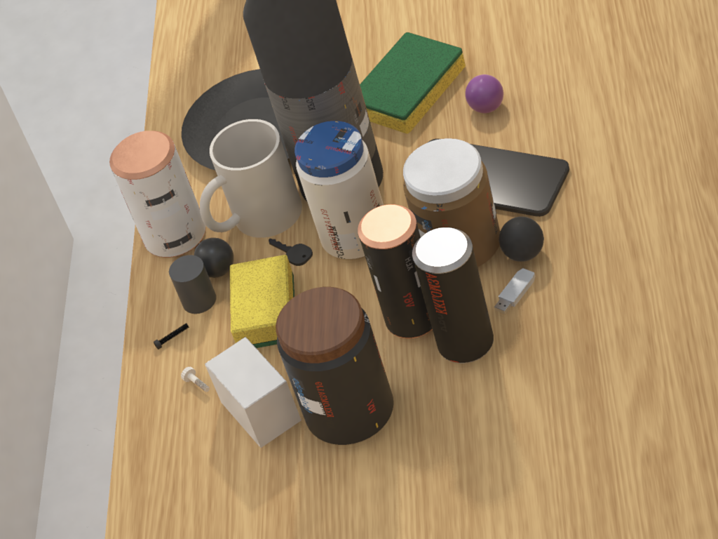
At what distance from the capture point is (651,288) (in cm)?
164.4

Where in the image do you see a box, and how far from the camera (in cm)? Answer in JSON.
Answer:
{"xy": [253, 391], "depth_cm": 158.2}

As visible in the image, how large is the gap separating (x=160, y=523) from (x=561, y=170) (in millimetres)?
527

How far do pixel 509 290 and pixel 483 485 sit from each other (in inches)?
8.47

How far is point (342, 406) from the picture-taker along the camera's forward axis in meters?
1.548

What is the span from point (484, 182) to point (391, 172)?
188 mm

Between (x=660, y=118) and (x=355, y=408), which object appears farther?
(x=660, y=118)

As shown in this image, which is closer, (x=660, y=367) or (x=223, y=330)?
(x=660, y=367)

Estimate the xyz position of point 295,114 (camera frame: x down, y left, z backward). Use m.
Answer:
(-0.149, 0.061, -1.703)

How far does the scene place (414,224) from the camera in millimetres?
1578

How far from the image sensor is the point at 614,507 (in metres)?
1.495

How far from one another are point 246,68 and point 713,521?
0.785 meters

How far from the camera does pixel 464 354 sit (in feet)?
5.303

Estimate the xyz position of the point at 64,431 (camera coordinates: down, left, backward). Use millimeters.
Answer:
(228, 413, -2497)

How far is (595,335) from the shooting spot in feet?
5.318

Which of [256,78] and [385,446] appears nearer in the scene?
[385,446]

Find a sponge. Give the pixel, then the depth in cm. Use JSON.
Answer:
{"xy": [410, 81], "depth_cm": 186.4}

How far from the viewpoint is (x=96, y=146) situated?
288.9 centimetres

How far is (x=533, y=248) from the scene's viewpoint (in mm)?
1673
